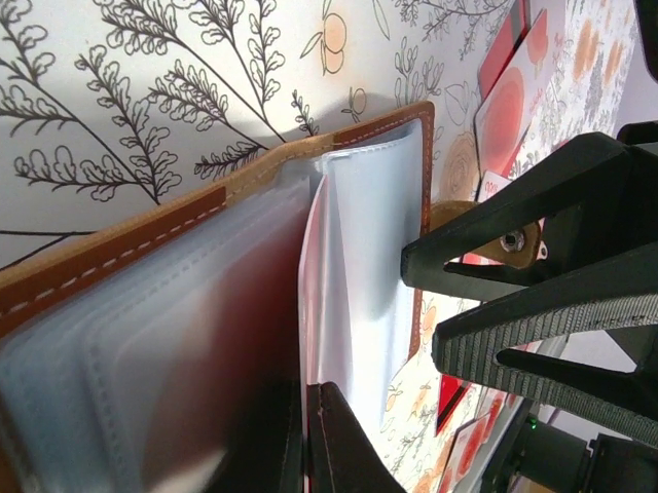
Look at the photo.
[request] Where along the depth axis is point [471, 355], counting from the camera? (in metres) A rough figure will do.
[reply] 0.12 m.
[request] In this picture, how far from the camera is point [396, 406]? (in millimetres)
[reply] 204 mm.
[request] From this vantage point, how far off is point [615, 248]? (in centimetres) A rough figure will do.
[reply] 16 cm.
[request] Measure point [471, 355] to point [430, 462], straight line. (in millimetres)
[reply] 189 mm.
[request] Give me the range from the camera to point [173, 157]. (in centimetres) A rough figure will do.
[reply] 8 cm.
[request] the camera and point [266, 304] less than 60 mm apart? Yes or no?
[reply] No.
